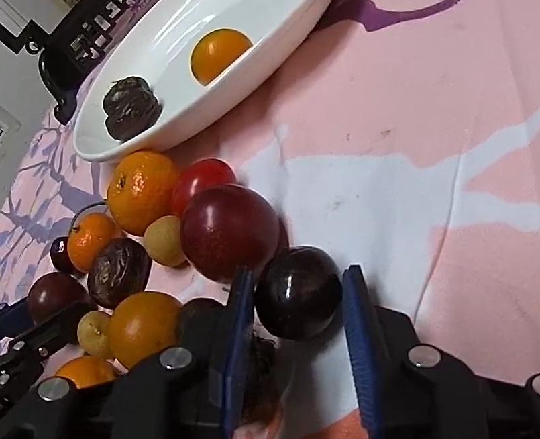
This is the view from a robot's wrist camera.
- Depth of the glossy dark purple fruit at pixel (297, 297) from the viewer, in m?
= 0.115
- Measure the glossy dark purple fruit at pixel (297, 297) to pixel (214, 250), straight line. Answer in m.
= 0.043
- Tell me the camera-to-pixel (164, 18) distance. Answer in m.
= 0.360
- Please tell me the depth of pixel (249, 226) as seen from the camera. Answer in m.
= 0.145
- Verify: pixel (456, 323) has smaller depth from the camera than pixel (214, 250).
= Yes
